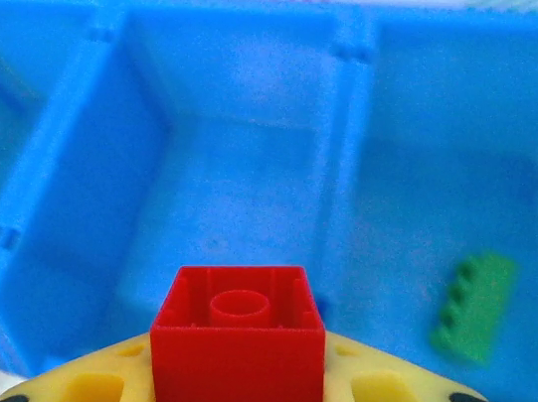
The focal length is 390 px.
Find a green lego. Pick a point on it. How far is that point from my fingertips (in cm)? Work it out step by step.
Where the fingertips would meet: pixel (237, 354), depth ≈ 9.3 cm
Green lego: pixel (479, 291), depth ≈ 22.0 cm
Forward = object depth − fingertip depth = 22.0 − 9.3 = 12.7 cm
Right of the fingertips ≈ 14.0 cm
Down from the fingertips ≈ 1.2 cm
Straight-line distance = √(forward² + right² + down²) = √(12.7² + 14.0² + 1.2²) = 18.9 cm
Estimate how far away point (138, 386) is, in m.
0.067
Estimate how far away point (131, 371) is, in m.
0.071
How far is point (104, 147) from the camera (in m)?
0.257
